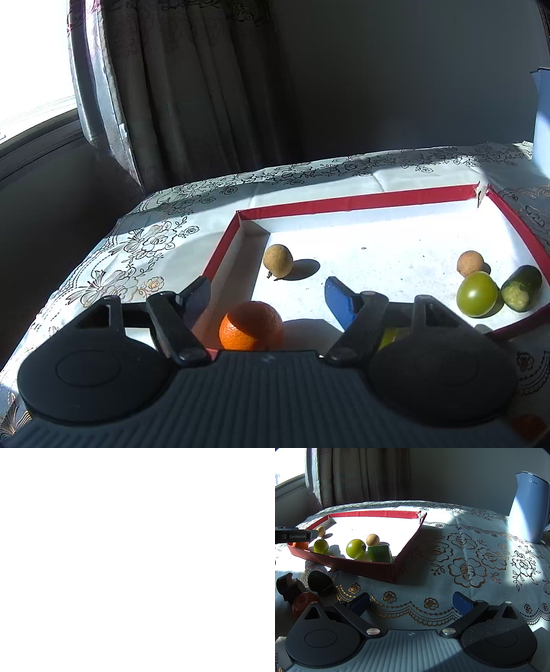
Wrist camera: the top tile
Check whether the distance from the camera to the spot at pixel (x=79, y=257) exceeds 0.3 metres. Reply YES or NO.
YES
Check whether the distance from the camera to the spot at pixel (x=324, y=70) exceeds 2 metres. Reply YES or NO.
NO
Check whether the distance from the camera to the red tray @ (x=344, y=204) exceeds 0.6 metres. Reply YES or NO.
NO
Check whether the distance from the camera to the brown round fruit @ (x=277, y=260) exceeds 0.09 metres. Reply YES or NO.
YES
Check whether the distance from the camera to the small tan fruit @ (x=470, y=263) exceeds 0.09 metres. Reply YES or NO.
YES
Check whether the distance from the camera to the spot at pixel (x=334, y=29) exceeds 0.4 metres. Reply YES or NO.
YES
